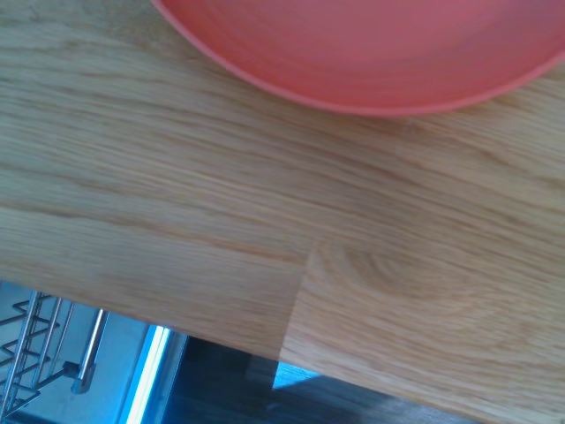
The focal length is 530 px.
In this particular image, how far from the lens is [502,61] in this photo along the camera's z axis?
19.8cm

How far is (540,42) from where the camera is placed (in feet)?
0.652
